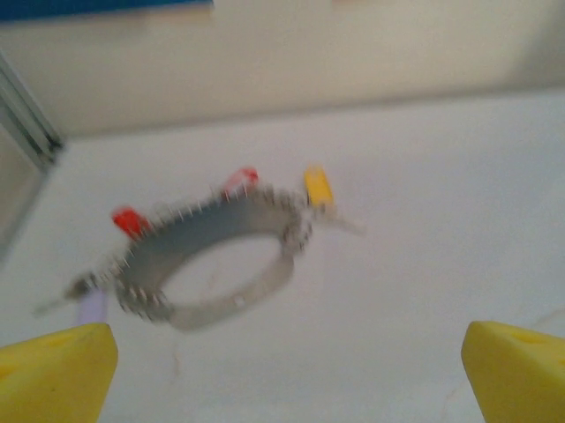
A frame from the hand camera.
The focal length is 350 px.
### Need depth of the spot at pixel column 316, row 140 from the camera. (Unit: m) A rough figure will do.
0.40 metres.

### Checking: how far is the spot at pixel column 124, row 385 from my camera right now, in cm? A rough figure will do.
24 centimetres.

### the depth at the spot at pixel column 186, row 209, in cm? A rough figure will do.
35 centimetres.

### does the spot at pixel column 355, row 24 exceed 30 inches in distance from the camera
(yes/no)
No.

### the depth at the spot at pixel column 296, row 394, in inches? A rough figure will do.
9 inches.

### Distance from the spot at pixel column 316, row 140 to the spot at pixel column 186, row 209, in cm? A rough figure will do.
17 centimetres.

